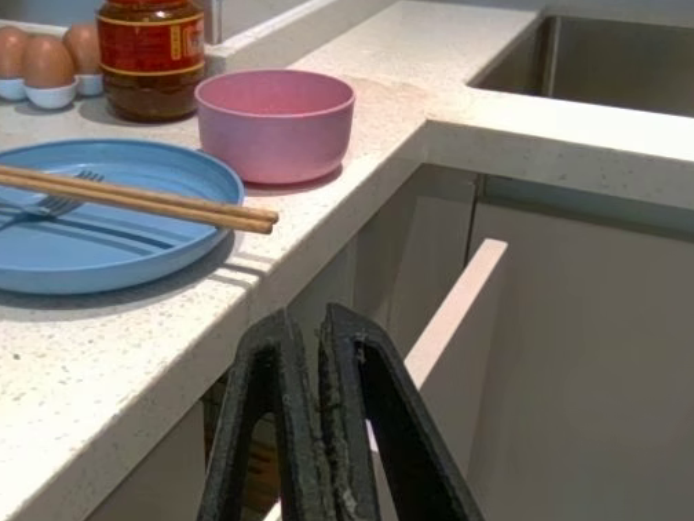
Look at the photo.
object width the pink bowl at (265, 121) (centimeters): 10.4
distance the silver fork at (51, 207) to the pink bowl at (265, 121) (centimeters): 15.1
